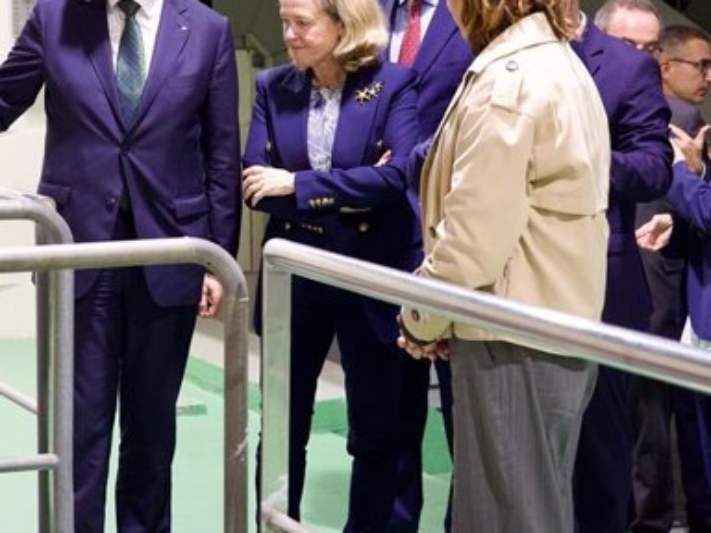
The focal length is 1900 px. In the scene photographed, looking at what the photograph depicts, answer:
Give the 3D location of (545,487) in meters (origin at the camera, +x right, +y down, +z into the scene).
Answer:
(0.26, 0.31, 2.65)

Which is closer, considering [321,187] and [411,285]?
[411,285]

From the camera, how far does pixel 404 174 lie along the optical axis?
4.13 metres

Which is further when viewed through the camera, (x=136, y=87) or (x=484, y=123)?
(x=136, y=87)

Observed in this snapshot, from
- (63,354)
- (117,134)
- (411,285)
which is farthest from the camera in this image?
(117,134)

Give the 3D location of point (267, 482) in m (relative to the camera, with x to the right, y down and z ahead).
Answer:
(-0.15, 0.36, 3.18)

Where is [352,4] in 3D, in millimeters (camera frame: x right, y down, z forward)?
(-6, -567, 4103)

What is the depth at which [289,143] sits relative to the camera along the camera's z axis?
423 centimetres

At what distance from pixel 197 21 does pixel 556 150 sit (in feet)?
4.43

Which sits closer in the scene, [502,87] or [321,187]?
[502,87]

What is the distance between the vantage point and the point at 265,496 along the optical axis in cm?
320

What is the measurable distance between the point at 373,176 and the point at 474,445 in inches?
53.4

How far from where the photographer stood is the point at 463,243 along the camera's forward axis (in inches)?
123

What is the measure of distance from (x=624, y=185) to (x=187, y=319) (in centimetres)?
102

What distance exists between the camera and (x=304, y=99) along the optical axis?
4.24 meters

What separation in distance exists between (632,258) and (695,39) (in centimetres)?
127

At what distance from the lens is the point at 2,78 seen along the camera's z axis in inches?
172

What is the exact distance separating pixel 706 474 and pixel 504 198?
2.09 meters

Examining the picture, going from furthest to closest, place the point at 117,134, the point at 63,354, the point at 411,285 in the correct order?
the point at 117,134 > the point at 63,354 > the point at 411,285

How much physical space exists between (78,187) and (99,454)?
0.59 m

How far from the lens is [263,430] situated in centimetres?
314

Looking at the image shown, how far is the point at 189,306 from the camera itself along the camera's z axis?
4.24 m

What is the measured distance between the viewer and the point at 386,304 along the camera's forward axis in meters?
4.05
